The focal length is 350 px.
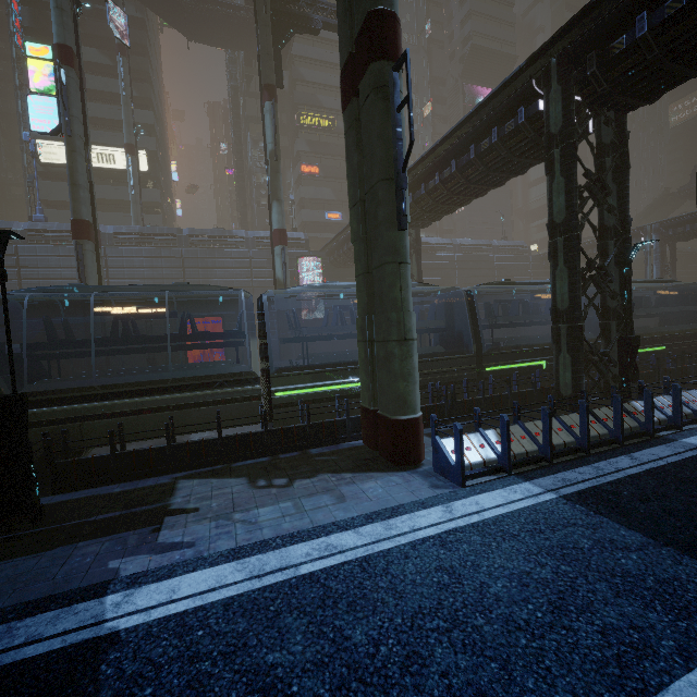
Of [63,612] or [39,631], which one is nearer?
[39,631]

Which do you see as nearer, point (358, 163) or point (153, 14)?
point (358, 163)

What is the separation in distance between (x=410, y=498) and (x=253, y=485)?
348cm

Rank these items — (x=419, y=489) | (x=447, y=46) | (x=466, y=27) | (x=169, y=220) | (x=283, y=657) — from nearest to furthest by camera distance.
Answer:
(x=283, y=657) < (x=419, y=489) < (x=169, y=220) < (x=466, y=27) < (x=447, y=46)

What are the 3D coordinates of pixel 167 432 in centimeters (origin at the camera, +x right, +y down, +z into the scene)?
(-453, 211, 871)

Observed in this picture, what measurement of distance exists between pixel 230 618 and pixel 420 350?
10369 mm

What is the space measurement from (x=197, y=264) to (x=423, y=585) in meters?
33.4

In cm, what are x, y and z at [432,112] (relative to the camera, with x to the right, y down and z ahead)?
(1386, -3871, 5722)

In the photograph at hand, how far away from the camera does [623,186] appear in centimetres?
1241

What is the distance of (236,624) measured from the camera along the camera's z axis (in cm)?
399

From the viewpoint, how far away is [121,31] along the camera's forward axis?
32188 millimetres

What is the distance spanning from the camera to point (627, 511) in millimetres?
5789

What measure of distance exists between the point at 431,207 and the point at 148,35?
157ft

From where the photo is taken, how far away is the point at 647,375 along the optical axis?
15211mm

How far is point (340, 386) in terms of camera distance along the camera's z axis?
38.7 feet

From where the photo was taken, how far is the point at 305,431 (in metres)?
9.97

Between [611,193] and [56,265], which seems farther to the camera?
[56,265]

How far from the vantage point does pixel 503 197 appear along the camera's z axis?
192ft

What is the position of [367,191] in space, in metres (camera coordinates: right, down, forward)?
(0.46, -3.78, 8.38)

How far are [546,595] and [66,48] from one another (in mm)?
28935

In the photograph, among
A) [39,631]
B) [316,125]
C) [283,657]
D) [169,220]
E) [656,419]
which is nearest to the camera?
[283,657]

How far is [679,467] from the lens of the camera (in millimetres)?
7281

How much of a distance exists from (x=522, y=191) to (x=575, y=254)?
81249 mm
